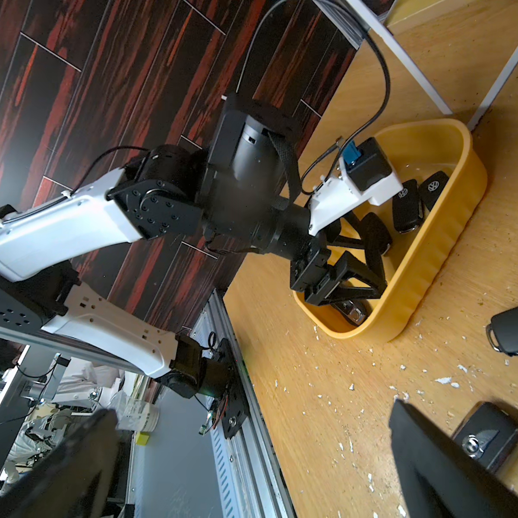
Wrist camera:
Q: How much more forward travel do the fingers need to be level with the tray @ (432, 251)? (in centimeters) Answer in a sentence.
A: Along the tool axis, the tray @ (432, 251) sits beyond the tool tip by 19.8 cm.
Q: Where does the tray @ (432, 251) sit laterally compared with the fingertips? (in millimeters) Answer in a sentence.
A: In the left-right direction, the tray @ (432, 251) is displaced from the claw by 182 mm right.
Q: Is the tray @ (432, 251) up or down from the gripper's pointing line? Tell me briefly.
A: The gripper should go down.
